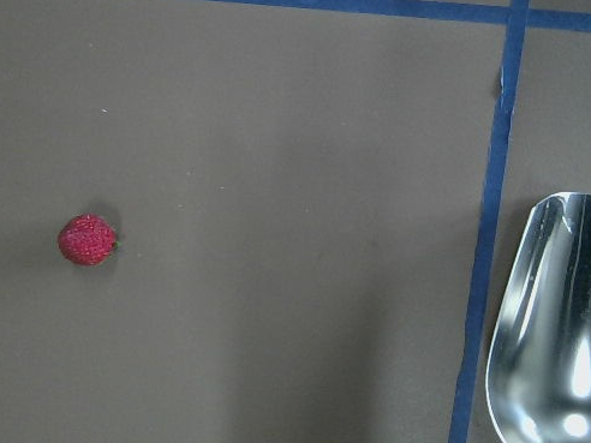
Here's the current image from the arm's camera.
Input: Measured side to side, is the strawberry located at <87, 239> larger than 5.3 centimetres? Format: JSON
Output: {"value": false}
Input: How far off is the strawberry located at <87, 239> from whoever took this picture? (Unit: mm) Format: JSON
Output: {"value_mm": 323}
